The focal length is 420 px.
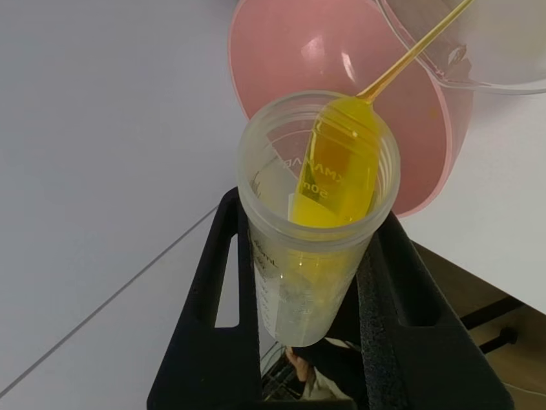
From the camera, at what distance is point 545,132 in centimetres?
23.5

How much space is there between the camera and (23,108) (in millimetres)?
241

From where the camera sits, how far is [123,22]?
0.865 ft

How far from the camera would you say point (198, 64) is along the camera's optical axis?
32.5cm

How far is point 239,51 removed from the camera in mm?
256

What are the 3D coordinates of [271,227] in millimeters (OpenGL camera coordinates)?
(0, -5, -91)

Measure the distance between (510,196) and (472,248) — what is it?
0.068 m

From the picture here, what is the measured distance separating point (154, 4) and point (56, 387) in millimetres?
328

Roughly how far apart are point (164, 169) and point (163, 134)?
0.032m

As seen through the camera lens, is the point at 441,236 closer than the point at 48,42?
No

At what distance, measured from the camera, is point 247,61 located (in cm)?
26.4

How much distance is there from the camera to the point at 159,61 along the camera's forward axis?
0.297 m

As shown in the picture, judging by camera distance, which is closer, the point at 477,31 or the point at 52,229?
the point at 477,31

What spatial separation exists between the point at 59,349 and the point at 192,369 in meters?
0.337

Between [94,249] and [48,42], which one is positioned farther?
[94,249]

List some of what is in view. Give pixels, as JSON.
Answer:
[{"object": "yellow tube", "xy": [338, 169]}]

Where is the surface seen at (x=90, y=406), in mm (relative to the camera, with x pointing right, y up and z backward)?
(-182, -201, -408)

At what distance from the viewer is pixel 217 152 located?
0.390m
